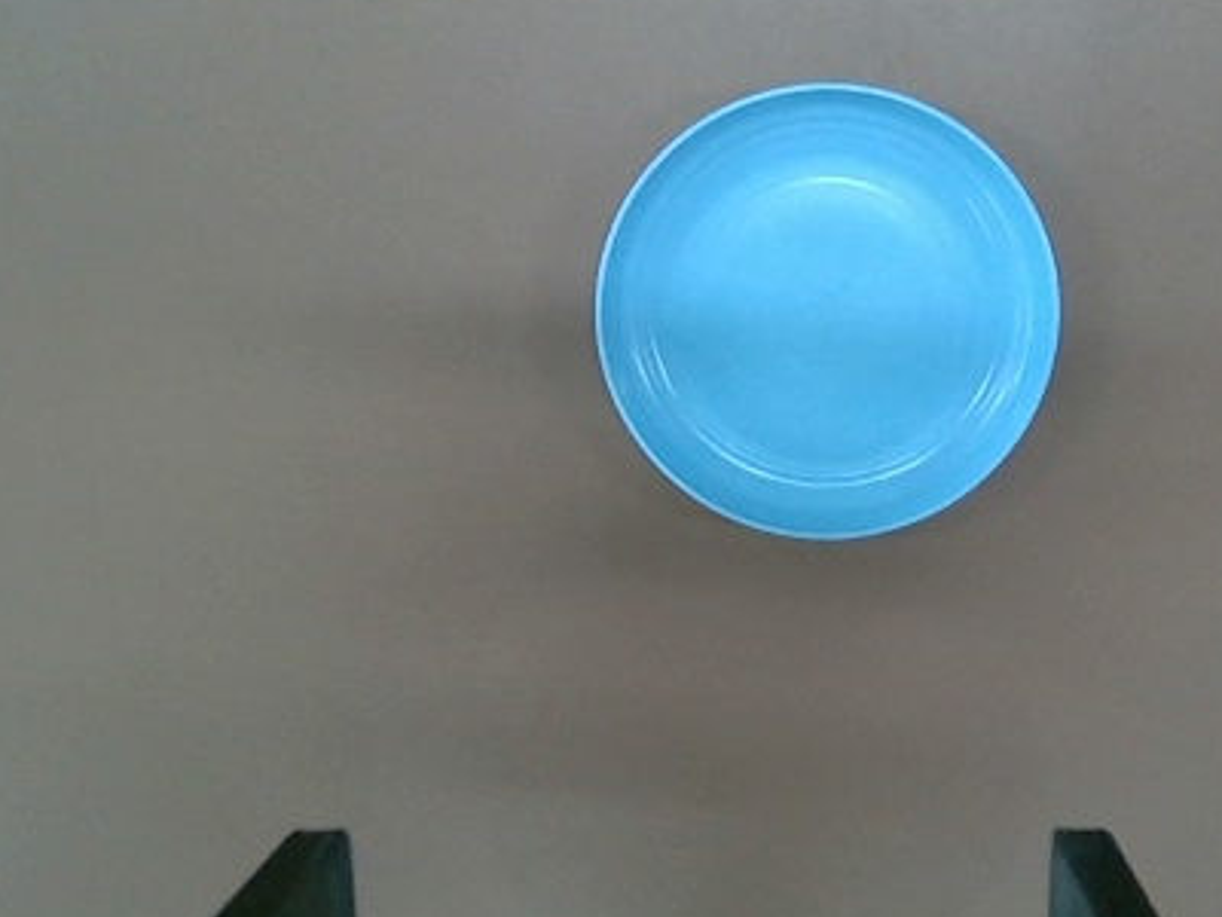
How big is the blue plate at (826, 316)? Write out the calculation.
Actual size ~ 19.6 cm
Edges: (597, 310), (1058, 310)
Size in the image = 1058 - 597 = 461 px
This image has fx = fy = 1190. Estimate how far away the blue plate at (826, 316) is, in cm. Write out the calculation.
Distance = focal length * actual size / size in the image = 1190 * 19.6 / 461 = 50.6 cm
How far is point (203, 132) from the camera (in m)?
0.511
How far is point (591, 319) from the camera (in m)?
0.529
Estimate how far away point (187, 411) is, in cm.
54.3
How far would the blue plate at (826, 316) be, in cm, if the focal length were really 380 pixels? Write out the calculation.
Distance = focal length * actual size / size in the image = 380 * 19.6 / 461 = 16.2 cm
